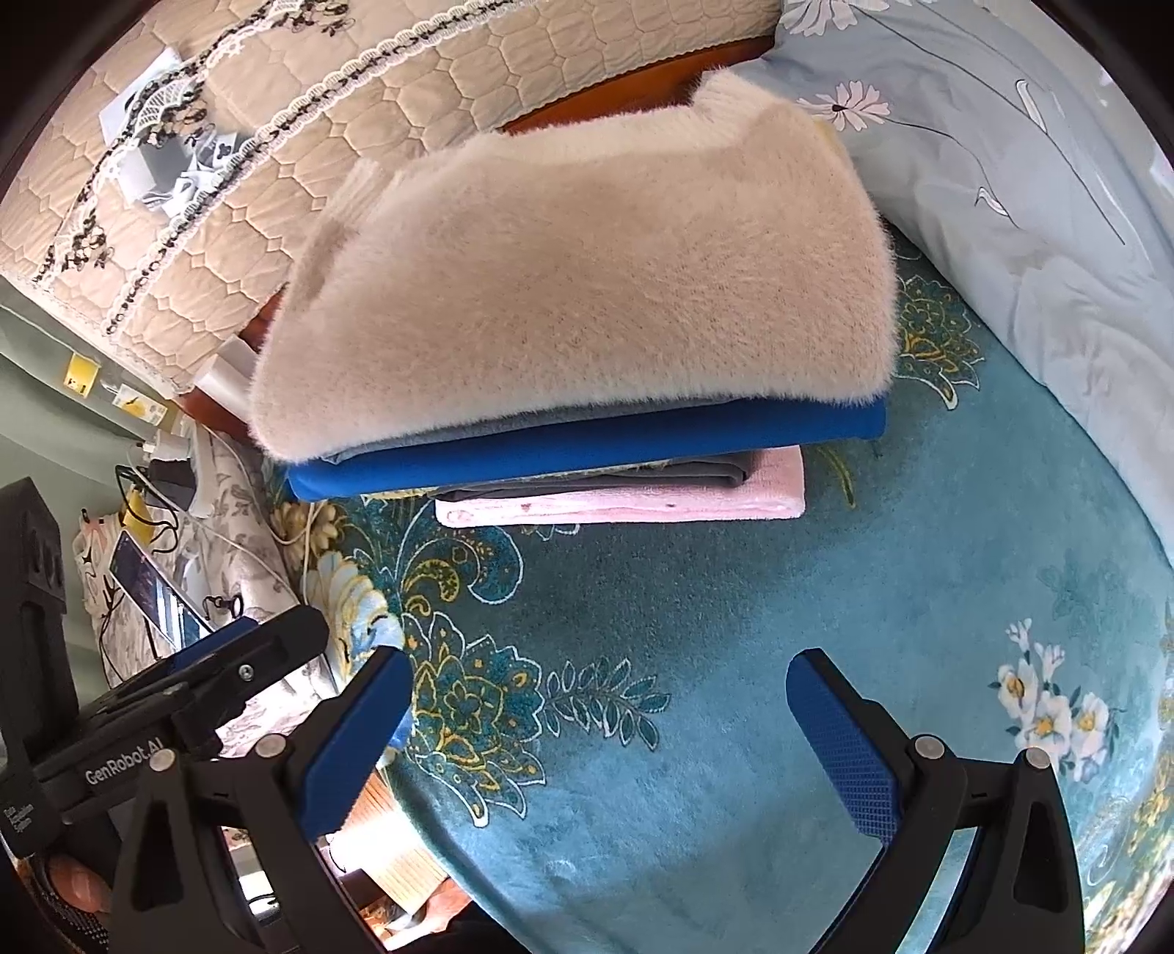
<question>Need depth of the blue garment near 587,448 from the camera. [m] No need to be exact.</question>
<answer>0.23 m</answer>
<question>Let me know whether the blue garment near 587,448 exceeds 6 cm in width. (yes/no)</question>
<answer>no</answer>
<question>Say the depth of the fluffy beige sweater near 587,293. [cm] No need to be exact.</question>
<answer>14 cm</answer>
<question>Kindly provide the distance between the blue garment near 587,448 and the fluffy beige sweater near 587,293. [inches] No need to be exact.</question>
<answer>4 in</answer>
